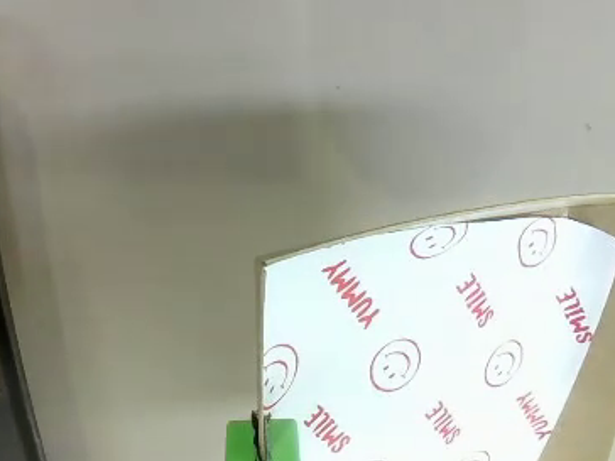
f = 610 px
What distance separates the spot at pixel (279,340) from the camera? Answer: 148 millimeters
Estimate the distance from the camera to the spot at pixel (364,51). Answer: 300 millimeters
More than 200 millimeters between the camera and the spot at pixel (27,22)? Answer: yes
Which is nearer to the camera, would you say: the spot at pixel (156,32) or the spot at pixel (446,201)? Answer: the spot at pixel (156,32)
Camera-to-spot at pixel (132,240) range? Answer: 292 millimeters
camera to the spot at pixel (392,313) distance pls Answer: 154 millimeters
